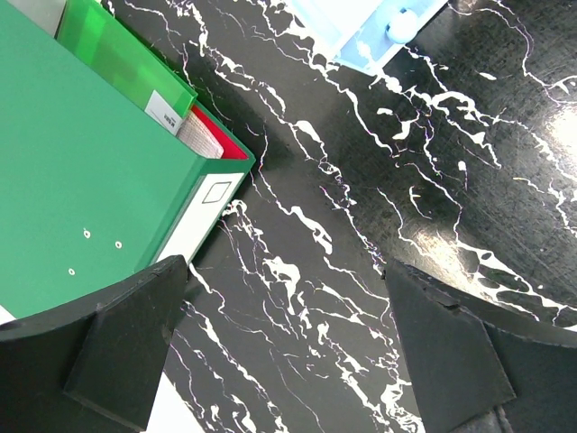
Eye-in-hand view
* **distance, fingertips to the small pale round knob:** 16.1 cm
